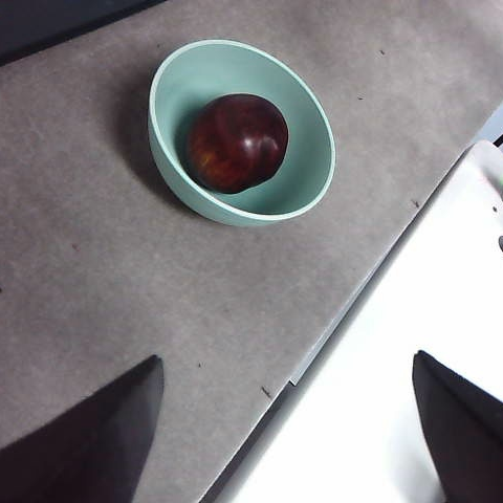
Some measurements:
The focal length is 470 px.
Give me the depth of the red apple.
Answer: 11.0 in
What's the red apple's width?
Answer: 2.4 in
